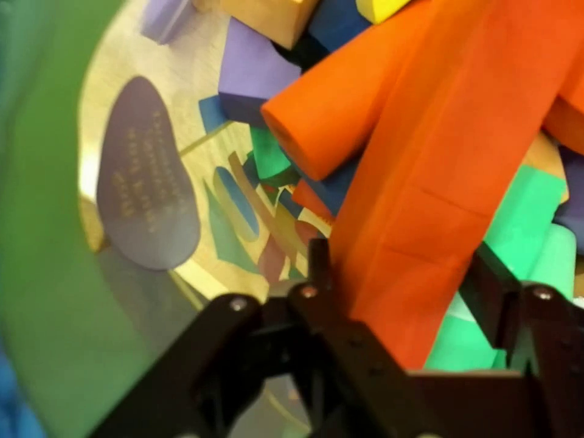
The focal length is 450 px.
depth reading for pixel (473, 336) (cm): 16.3
the orange cylinder at (323, 122) observed depth (cm): 16.1
pixel (468, 216) distance from lens (cm): 14.0
the long orange block at (444, 170)/pixel (396, 50) closer to camera: long orange block at (444, 170)
depth to pixel (169, 373) (cm): 9.2
pixel (437, 280) camera depth (cm): 14.5
pixel (52, 338) observed depth (cm): 9.1
